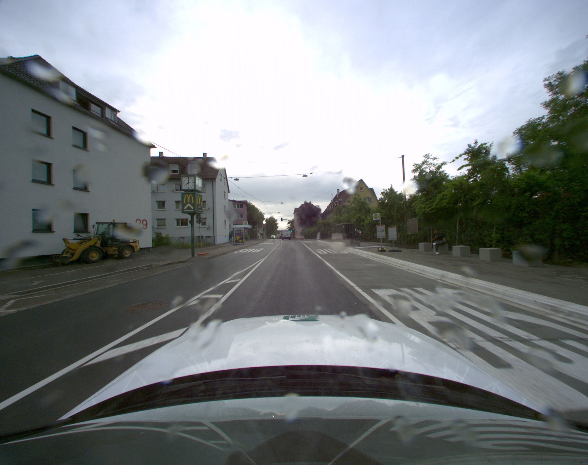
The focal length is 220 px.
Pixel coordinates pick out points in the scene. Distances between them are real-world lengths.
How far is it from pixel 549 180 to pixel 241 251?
769 inches

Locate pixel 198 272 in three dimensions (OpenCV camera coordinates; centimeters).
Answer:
(-423, 172, 934)

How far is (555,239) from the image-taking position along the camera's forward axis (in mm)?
7872

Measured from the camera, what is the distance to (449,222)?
555 inches

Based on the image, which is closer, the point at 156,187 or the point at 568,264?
the point at 568,264

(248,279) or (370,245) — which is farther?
(370,245)

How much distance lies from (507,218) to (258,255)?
546 inches

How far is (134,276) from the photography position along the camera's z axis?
9.14 m

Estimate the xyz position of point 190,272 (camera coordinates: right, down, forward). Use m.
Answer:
(-4.62, 1.75, 9.45)

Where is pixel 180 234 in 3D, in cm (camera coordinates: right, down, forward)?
(-1761, 55, 3285)

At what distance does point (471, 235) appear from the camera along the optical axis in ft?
39.8

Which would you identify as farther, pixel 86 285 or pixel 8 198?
pixel 8 198

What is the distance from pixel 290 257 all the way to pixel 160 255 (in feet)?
36.8

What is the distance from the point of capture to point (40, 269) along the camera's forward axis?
38.1ft

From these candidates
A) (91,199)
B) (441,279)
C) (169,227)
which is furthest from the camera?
(169,227)

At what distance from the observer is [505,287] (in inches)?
205

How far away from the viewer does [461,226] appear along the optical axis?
12744mm

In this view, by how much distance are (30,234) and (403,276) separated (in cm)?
1914

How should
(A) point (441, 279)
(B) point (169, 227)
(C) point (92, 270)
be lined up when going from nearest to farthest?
(A) point (441, 279) → (C) point (92, 270) → (B) point (169, 227)

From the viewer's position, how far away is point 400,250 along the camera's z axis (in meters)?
14.0

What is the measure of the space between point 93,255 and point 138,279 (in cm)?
835

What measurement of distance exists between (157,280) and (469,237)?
49.9 feet

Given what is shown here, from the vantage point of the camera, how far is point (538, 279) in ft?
19.0
